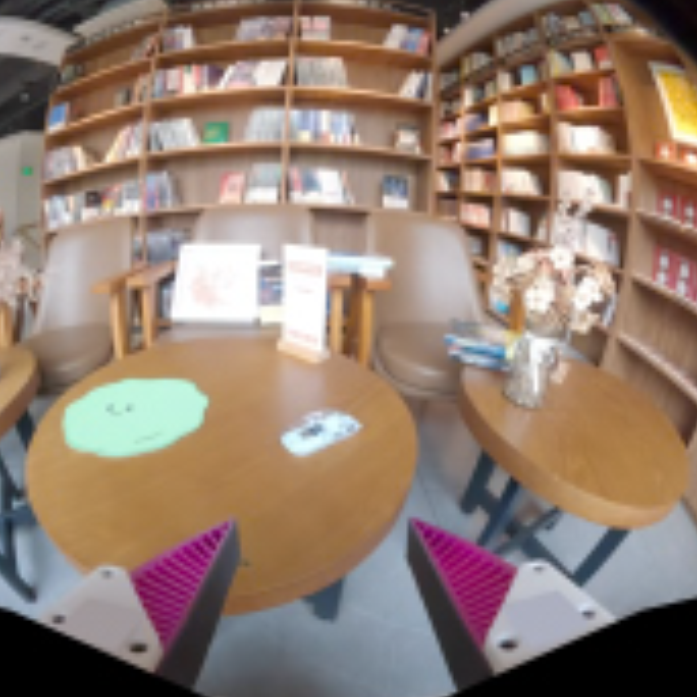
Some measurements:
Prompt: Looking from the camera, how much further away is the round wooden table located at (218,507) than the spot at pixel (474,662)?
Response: 11.0 in

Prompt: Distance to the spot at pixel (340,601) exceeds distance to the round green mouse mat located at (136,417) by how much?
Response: 9.6 in

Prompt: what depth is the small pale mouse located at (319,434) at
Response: 18.3 in

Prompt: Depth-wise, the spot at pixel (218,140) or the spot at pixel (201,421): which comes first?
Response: The spot at pixel (201,421)

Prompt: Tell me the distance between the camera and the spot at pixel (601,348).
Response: 76.8 in

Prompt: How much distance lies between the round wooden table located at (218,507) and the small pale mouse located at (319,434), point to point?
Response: 6.8 in

